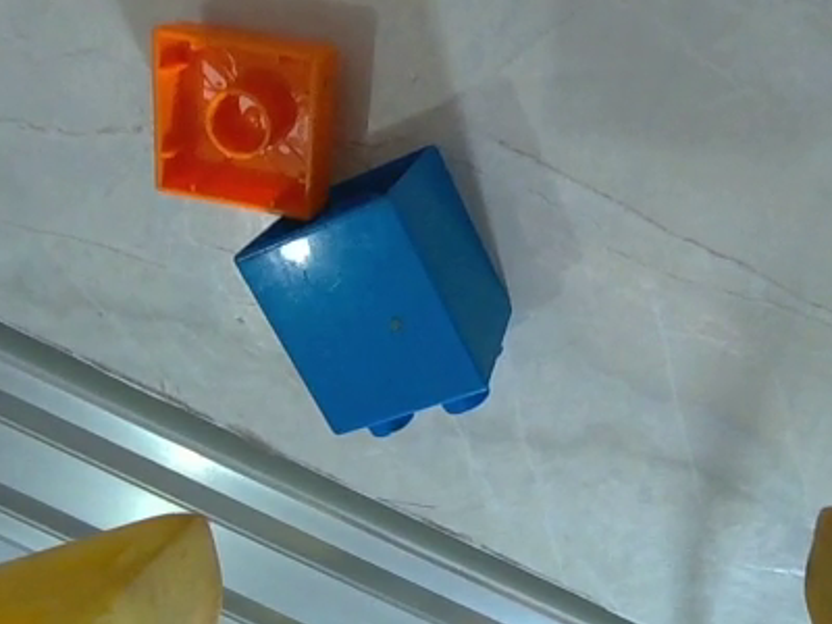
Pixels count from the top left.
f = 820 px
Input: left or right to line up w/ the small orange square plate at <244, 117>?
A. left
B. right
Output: A. left
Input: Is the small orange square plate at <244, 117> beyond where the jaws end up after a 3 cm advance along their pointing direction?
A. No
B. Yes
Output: B. Yes
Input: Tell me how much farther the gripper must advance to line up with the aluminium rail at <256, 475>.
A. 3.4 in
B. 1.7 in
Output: A. 3.4 in
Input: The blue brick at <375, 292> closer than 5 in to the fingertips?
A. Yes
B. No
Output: A. Yes
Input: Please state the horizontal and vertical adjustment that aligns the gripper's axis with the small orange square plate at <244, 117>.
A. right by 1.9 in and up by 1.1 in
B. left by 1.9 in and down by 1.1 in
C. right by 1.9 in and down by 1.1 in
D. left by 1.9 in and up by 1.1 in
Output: D. left by 1.9 in and up by 1.1 in
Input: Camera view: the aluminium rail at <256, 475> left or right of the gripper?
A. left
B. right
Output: A. left
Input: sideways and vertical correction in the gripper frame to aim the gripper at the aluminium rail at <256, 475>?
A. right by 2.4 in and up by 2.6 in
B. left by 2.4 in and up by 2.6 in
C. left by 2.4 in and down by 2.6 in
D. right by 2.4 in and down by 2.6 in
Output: C. left by 2.4 in and down by 2.6 in
